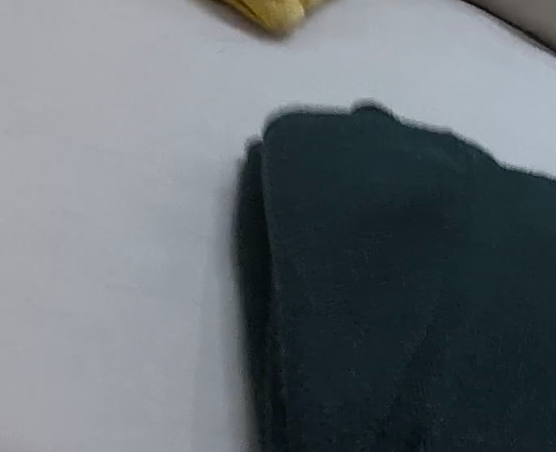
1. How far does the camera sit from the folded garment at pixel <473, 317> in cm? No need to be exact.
15
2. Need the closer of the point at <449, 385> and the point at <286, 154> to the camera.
point at <449, 385>
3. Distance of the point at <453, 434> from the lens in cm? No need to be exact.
12
